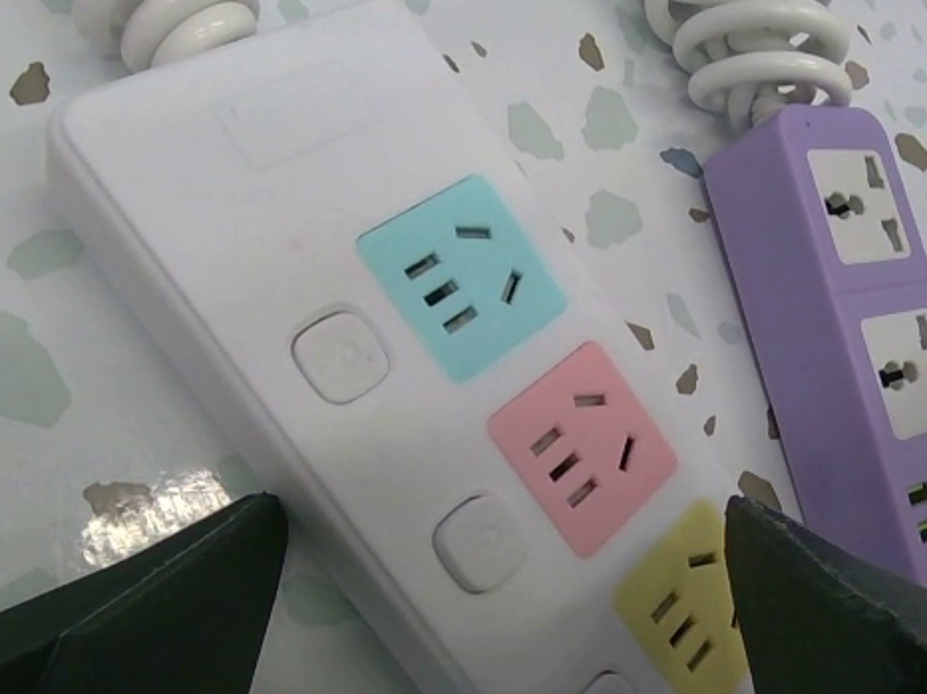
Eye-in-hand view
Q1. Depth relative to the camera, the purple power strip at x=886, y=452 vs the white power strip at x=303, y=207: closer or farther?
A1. farther

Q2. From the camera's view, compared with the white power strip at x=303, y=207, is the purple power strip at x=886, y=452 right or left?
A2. right

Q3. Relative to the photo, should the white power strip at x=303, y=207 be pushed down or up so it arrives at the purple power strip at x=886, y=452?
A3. down

